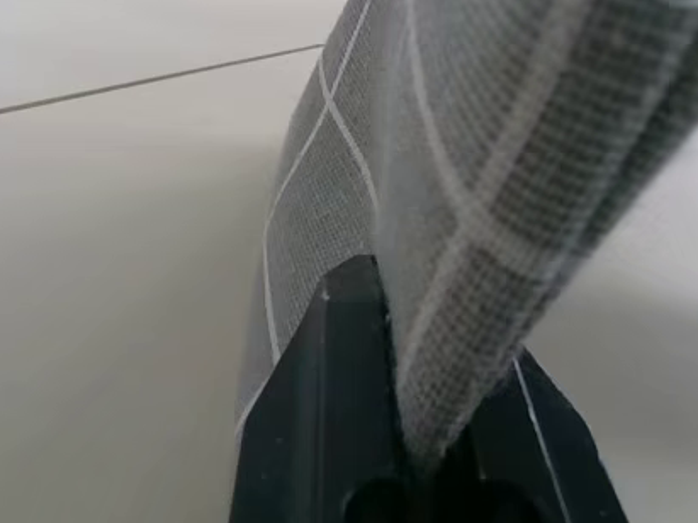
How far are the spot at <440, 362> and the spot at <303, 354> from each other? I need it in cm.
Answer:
The distance separating the spot at <440, 362> and the spot at <303, 354> is roughly 1.5 cm.
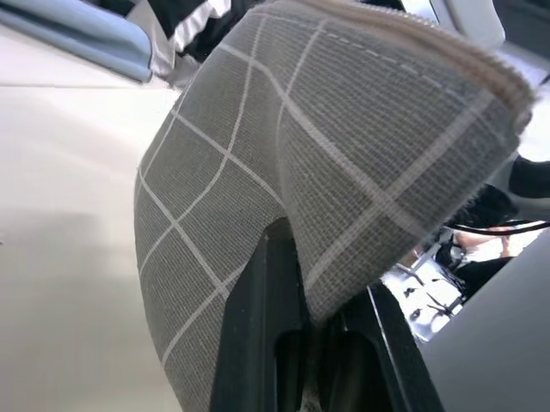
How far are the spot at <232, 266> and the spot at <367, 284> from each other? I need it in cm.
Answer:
The distance separating the spot at <232, 266> and the spot at <367, 284> is roughly 4.8 cm.
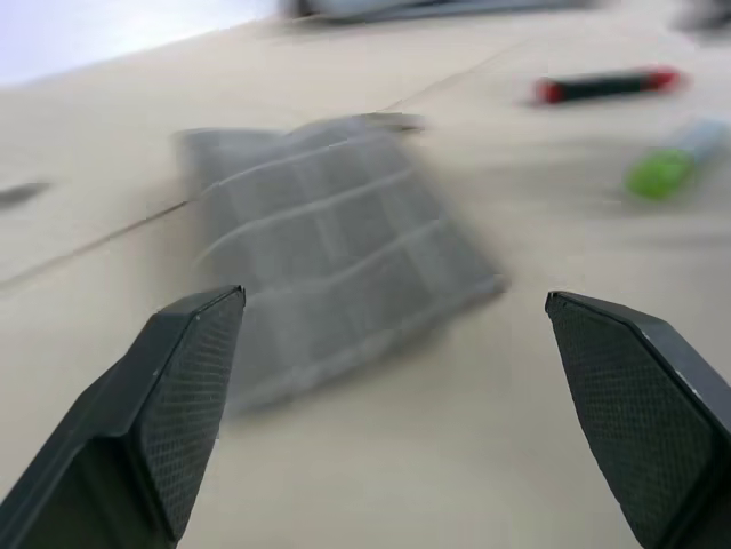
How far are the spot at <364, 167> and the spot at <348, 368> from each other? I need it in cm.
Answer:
The distance separating the spot at <364, 167> and the spot at <348, 368> is roughly 12.5 cm.
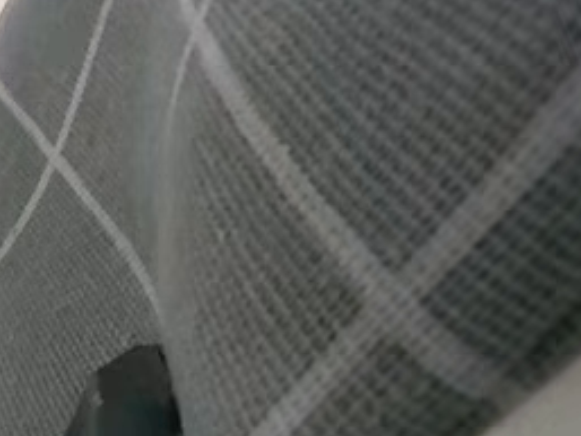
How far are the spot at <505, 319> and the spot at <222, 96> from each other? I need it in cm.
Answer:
The distance separating the spot at <505, 319> and the spot at <222, 96> is roughly 3.0 cm.
